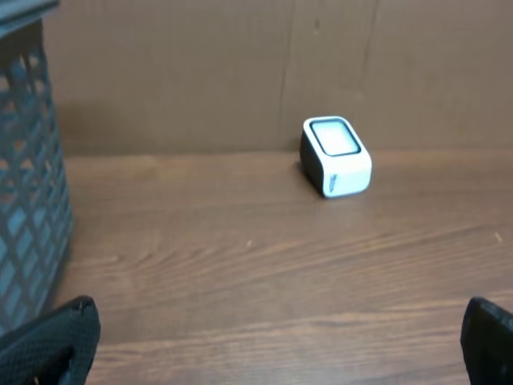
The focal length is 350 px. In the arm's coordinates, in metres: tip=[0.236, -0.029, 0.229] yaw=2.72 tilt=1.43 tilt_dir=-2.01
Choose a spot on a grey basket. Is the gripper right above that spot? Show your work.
Grey basket: at (2, 220)
Going straight down, the gripper lands: below the picture
Gap right in the picture ≈ -0.186 m
Gap up in the picture ≈ 0.130 m
Picture right, in the arm's axes = (cos(yaw), sin(yaw)) = (cos(2.72), sin(2.72)) = (-0.912, 0.409)
Picture up, in the arm's axes = (-sin(yaw), cos(yaw)) = (-0.409, -0.912)
Move = gap right × picture right + gap up × picture up = -0.186 × (-0.912, 0.409) + 0.130 × (-0.409, -0.912) = (0.116, -0.195) m
New position = tip + move = (0.236, -0.029) + (0.116, -0.195) = (0.352, -0.224) m
Length of the move = √(0.116² + (-0.195)²) = 0.227 m
Lined up (within 0.02 m)? 0.227 ≥ 0.02, so no
